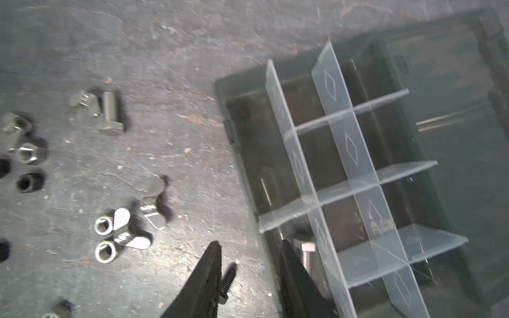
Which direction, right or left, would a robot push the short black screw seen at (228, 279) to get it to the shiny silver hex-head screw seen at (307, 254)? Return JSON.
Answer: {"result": "right"}
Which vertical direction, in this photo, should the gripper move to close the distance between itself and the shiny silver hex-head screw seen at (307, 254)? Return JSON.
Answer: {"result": "down"}
